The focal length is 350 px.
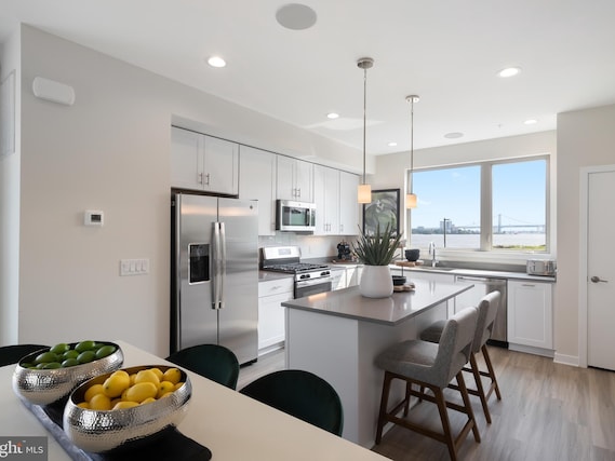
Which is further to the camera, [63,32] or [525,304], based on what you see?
[525,304]

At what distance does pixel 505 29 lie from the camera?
2.16 meters

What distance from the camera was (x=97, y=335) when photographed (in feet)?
8.38

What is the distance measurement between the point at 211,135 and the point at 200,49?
3.73 feet

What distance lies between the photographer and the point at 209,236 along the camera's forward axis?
3.24 metres

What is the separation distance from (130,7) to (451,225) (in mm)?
4658

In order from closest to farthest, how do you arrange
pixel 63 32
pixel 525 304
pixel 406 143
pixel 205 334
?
pixel 63 32, pixel 205 334, pixel 525 304, pixel 406 143

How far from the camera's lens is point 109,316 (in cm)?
262

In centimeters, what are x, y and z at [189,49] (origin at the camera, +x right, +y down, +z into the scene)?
(-83, -129, 249)

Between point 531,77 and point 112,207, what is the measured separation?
3.48 m

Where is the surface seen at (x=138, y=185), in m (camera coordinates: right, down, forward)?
(-1.33, -0.36, 2.79)

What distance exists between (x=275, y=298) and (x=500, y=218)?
329 cm

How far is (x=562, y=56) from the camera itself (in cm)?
247

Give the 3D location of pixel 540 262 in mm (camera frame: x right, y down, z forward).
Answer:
(2783, 386, 4044)

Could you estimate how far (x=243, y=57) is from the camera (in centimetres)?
260

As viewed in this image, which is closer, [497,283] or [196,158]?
[196,158]

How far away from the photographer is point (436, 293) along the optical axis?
2709 mm

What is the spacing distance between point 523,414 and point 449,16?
2.83 metres

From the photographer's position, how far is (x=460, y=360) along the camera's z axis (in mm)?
2106

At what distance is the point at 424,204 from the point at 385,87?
2838mm

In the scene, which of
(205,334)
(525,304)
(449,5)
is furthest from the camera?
(525,304)

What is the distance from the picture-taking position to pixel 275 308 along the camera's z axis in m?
3.96

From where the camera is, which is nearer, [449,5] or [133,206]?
[449,5]
